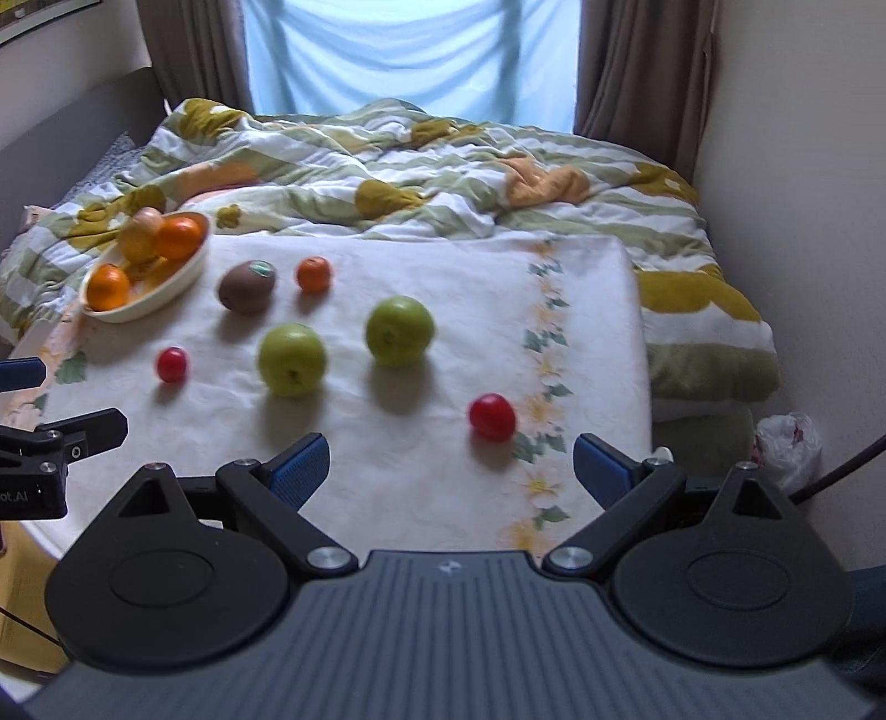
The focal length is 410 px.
- the kiwi at (x=244, y=291) vs the green fruit at (x=401, y=328) closest: green fruit
- the red tomato-like fruit at (x=493, y=418) vs the bowl at (x=186, y=273) closest: red tomato-like fruit
- width across the green fruit at (x=401, y=328) (centimetres): 4.7
- the red tomato-like fruit at (x=493, y=418) aperture needed (centimetres): 3.1
